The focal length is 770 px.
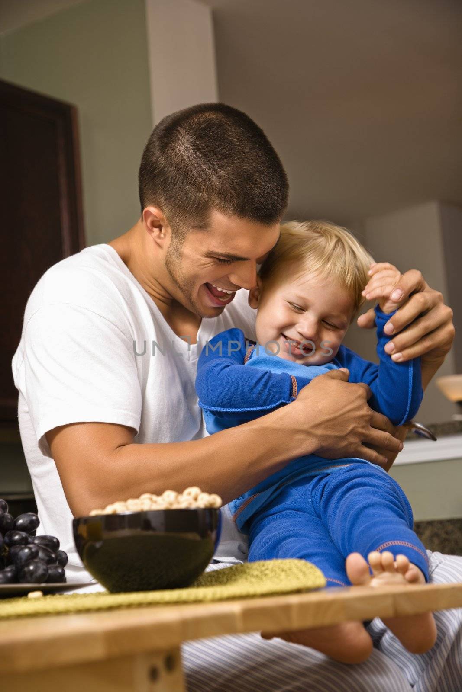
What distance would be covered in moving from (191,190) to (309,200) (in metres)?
5.10

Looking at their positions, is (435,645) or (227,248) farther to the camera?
(227,248)

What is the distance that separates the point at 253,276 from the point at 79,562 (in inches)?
25.6

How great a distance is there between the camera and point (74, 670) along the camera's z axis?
57cm

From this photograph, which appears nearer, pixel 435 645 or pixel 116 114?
pixel 435 645

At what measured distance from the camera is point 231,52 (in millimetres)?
4012

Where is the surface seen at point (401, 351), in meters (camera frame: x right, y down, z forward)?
(0.32, 0.01, 1.46)

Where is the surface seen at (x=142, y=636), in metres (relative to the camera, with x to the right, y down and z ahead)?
(-0.06, 0.19, 0.51)

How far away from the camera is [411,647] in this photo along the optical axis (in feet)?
2.68

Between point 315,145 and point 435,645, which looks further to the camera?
point 315,145

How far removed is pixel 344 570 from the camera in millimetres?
1068

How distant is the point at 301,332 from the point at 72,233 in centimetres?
197

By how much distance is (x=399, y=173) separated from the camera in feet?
19.9

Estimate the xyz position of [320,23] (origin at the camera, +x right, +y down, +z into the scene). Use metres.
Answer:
(0.44, -1.60, 3.79)

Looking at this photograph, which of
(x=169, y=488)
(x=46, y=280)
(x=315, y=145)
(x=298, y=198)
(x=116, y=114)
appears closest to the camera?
(x=169, y=488)

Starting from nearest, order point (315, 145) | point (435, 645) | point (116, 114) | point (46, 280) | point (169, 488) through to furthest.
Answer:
point (435, 645) → point (169, 488) → point (46, 280) → point (116, 114) → point (315, 145)

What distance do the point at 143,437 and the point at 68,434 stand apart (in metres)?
0.28

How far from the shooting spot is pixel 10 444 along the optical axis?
3.51 m

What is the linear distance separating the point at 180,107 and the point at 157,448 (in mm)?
2706

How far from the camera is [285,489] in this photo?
53.3 inches

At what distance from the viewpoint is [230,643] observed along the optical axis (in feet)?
3.10

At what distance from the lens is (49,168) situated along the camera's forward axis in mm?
3289

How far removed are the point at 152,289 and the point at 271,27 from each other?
259cm
